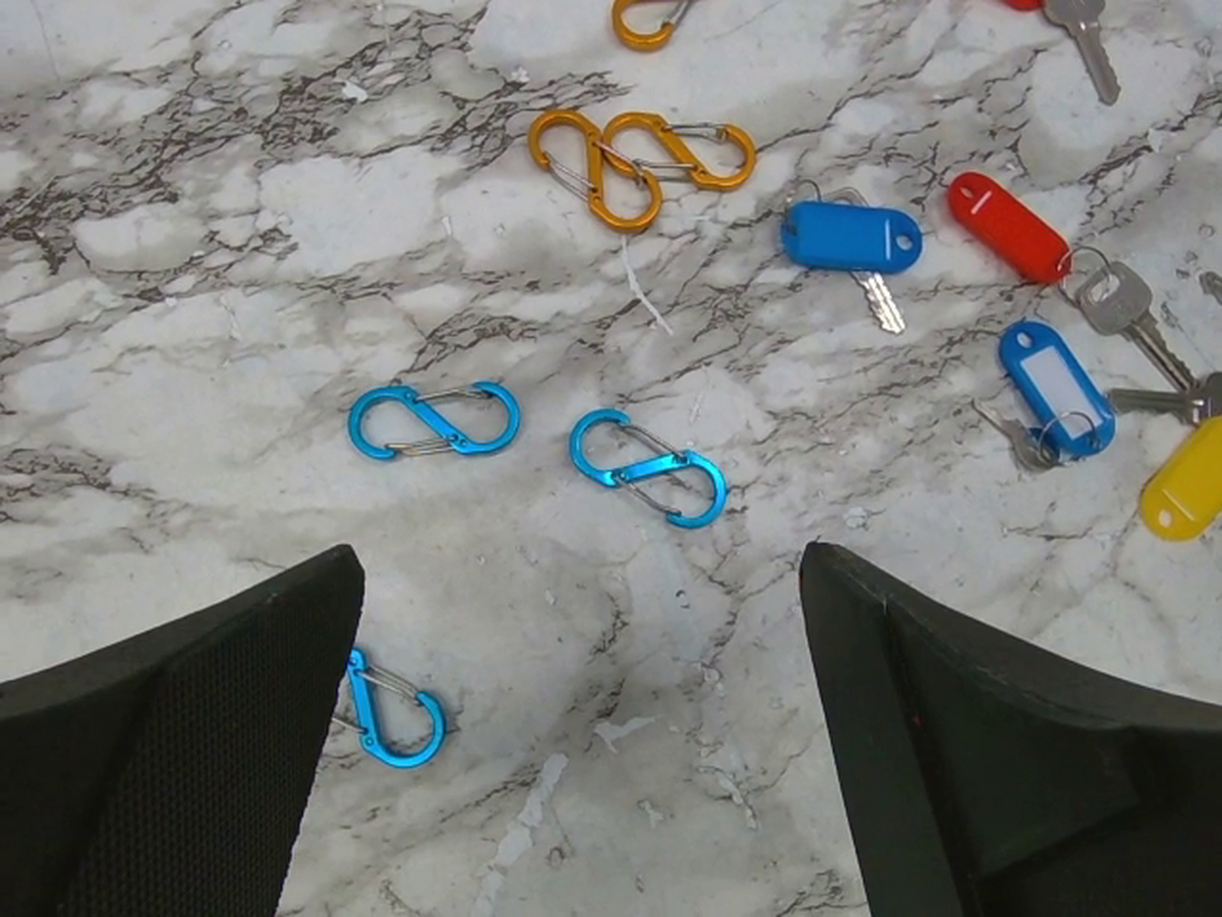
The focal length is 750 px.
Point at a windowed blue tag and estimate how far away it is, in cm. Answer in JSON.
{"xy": [1054, 388], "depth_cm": 24.2}
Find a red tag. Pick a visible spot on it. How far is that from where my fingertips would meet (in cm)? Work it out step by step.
Where the fingertips would meet: at (581, 562), depth ≈ 14.9 cm
Red tag: at (1009, 226), depth ≈ 24.8 cm
Forward = object depth − fingertip depth = 24.8 − 14.9 = 9.9 cm
Right of the fingertips ≈ 13.8 cm
Down from the fingertips ≈ -9.9 cm
Straight-line distance = √(forward² + right² + down²) = √(9.9² + 13.8² + (-9.9)²) = 19.7 cm
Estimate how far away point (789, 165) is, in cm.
25.3
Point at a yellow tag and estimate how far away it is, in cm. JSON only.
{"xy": [1184, 478], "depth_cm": 24.0}
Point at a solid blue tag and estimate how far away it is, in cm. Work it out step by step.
Pixel: (852, 237)
Edges: (779, 231), (922, 244)
Span in pixels = √((922 − 779)² + (244 − 231)²) = 144 px
Physical span ≈ 4.9 cm
Depth = focal length × physical span ÷ span in pixels = 750 × 4.9 ÷ 144 = 25.5 cm
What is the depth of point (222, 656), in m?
0.095
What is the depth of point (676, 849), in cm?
21.8
